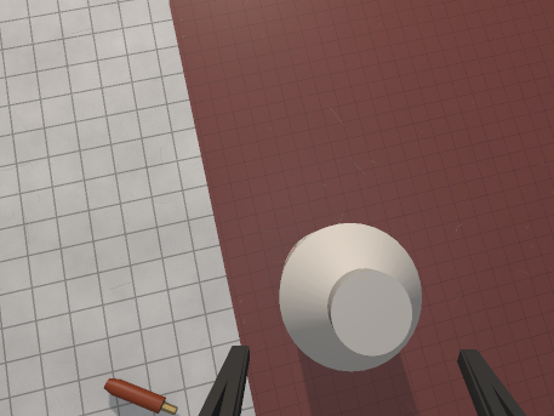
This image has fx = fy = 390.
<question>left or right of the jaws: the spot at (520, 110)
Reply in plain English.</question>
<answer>right</answer>
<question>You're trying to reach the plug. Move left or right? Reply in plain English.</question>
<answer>Left for the plug.</answer>
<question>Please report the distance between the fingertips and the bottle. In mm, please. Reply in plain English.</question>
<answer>26 mm away.</answer>
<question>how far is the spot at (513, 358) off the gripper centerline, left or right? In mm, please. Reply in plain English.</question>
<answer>Something like 140 mm right.</answer>
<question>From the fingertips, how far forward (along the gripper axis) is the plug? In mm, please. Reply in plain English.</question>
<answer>91 mm along the approach axis.</answer>
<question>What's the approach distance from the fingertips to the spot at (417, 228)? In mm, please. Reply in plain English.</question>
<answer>About 175 mm along the axis.</answer>
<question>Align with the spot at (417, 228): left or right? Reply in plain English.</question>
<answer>Right.</answer>
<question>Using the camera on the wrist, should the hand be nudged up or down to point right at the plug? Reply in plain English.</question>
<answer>Shift down.</answer>
